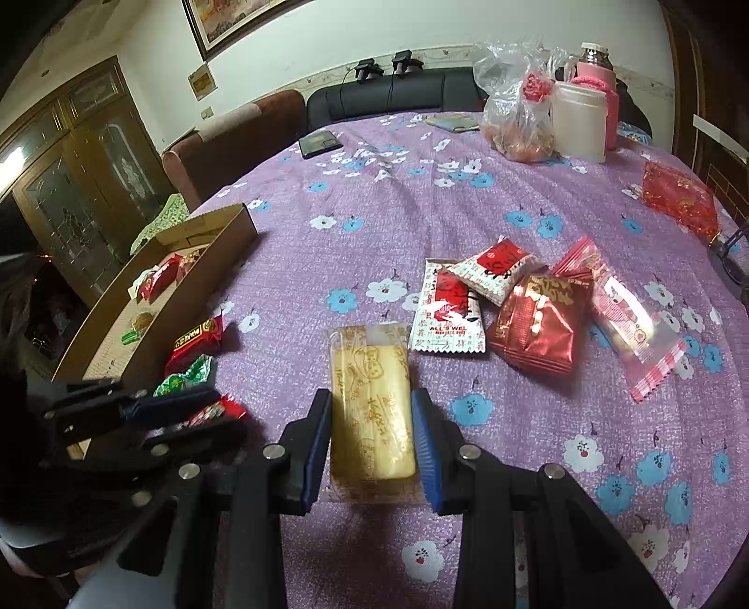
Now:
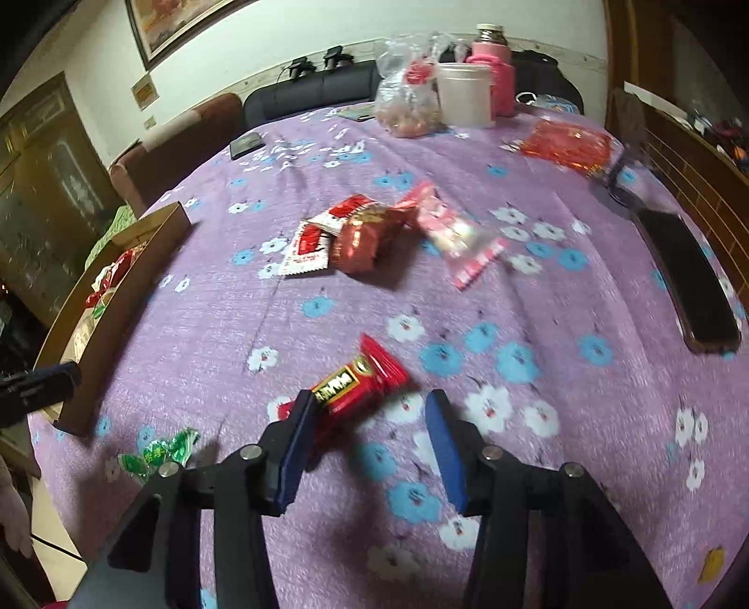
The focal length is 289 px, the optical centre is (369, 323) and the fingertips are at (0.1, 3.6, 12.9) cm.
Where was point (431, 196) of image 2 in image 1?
[601, 265]
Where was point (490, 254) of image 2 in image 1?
[671, 361]
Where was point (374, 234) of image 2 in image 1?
[565, 322]
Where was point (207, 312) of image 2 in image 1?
[291, 379]
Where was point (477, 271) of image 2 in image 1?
[658, 382]
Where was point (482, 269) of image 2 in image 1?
[663, 380]
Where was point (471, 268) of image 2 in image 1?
[651, 377]
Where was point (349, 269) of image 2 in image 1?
[519, 361]
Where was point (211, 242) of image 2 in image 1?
[289, 265]
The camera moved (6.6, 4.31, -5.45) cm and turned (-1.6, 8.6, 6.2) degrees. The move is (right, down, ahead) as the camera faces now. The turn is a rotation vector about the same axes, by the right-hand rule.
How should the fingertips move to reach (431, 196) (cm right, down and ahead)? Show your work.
Same point in image 1: (601, 265)
Lens distortion: too large to triangulate
Depth by eye ≈ 19.6 cm
Right of the camera ≈ 4.6 cm
Down from the camera ≈ -9.4 cm
Offset = (right, down, depth) - fingertips = (4.6, -9.4, 19.6) - (0.1, 3.6, 12.9) = (4.5, -13.0, 6.7) cm
Would closing now pinch that exact spot? no
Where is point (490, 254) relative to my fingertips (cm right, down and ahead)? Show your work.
Same point in image 1: (671, 361)
Lens distortion: too large to triangulate
Depth by eye ≈ 16.1 cm
Right of the camera ≈ 7.4 cm
Down from the camera ≈ -4.2 cm
Offset = (right, down, depth) - fingertips = (7.4, -4.2, 16.1) - (0.1, 3.6, 12.9) = (7.3, -7.8, 3.2) cm
Would closing now pinch that exact spot? no
